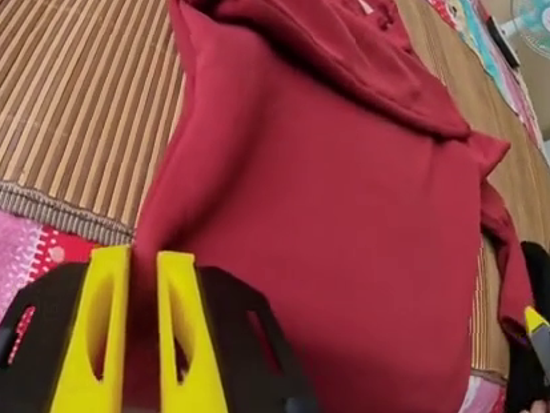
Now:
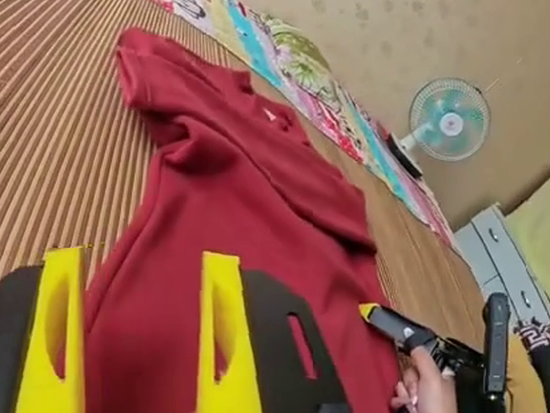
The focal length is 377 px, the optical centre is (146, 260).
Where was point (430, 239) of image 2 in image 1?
[517, 129]
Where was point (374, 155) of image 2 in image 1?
[470, 27]
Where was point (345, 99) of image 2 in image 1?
out of view
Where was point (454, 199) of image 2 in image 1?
[548, 106]
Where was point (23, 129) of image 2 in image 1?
out of view
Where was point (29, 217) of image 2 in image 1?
out of view
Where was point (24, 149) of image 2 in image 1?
out of view
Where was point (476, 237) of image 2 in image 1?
out of view
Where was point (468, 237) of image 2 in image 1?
out of view
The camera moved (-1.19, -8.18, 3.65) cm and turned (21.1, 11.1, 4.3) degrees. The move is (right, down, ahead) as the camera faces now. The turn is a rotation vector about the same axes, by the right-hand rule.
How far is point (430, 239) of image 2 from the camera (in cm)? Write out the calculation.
Match in image 1: (517, 129)
Lens distortion: too large to triangulate
Depth ≈ 111.6 cm
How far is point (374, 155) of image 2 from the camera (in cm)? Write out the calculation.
Match in image 1: (470, 27)
Lens distortion: too large to triangulate
Depth ≈ 130.3 cm
